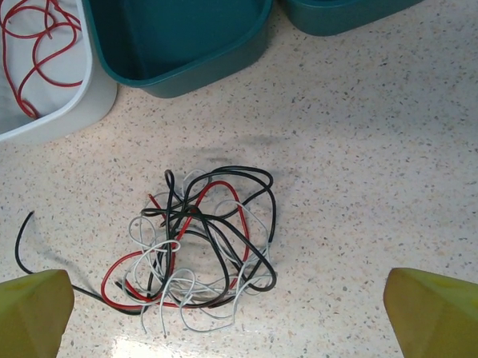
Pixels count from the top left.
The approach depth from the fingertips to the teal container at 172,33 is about 30.1 cm.
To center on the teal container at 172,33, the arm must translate left.
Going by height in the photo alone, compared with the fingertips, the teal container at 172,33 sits higher.
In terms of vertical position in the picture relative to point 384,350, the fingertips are further up.
